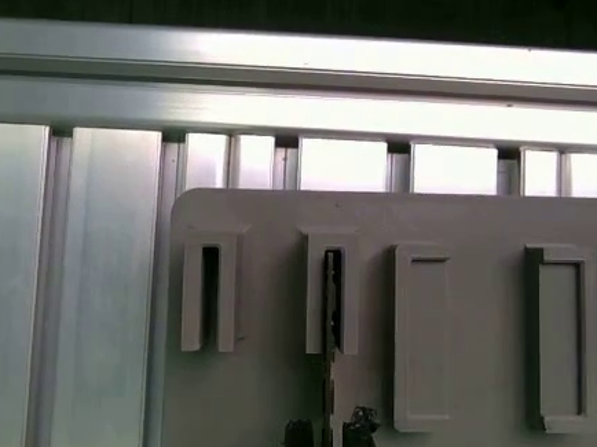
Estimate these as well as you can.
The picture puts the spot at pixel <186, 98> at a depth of 18.9 centimeters.
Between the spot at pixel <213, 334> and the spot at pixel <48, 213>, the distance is 7.3 centimeters.
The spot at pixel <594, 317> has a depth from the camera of 17.5 centimeters.
